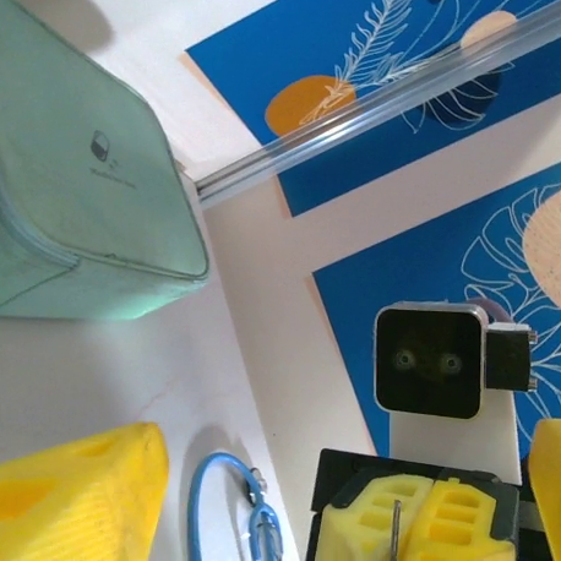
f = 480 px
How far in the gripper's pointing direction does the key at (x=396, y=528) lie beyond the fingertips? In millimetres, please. 10 mm
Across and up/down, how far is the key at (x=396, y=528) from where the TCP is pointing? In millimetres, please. right: 12 mm / down: 39 mm
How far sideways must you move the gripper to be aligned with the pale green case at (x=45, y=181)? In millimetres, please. left: 200 mm
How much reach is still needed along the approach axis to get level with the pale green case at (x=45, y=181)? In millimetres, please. 241 mm
